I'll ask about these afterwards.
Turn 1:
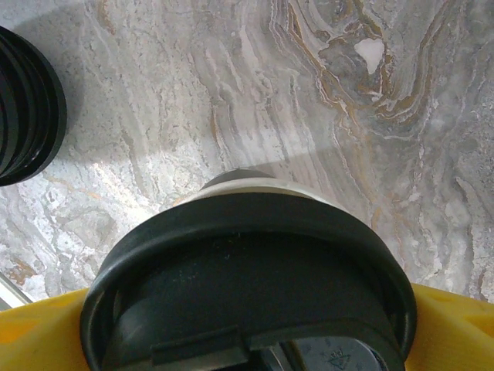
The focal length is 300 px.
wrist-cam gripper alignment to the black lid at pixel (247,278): Left 0.1 centimetres, then up 2.8 centimetres.
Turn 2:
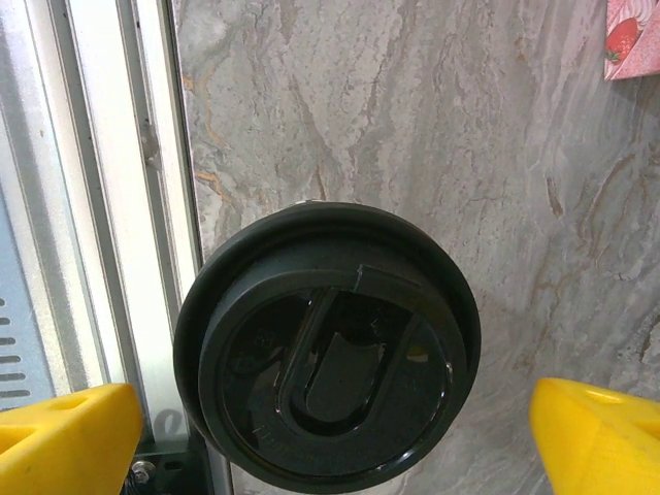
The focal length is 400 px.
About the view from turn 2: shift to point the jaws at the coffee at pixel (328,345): Left 0.2 centimetres, then up 0.6 centimetres.
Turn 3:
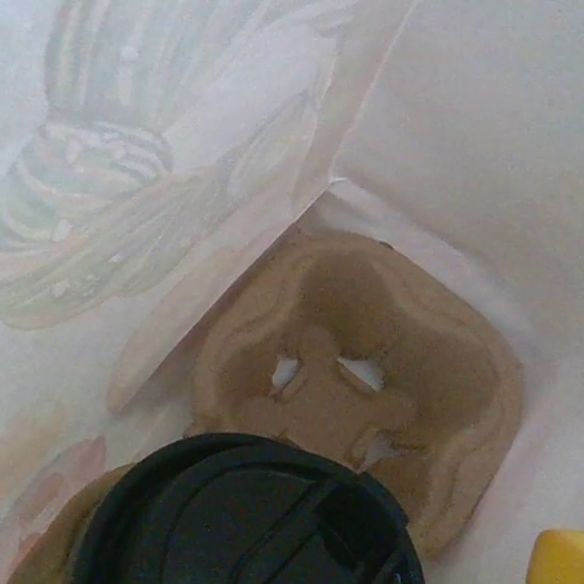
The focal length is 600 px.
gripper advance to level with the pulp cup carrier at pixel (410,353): 16.4 centimetres.
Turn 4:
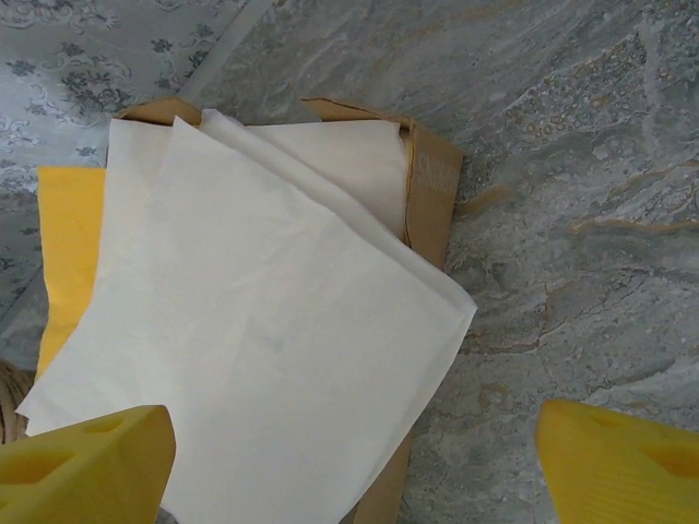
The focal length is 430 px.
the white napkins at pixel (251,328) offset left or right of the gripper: Left 5.1 centimetres.
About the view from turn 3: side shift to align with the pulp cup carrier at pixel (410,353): Right 7.9 centimetres.
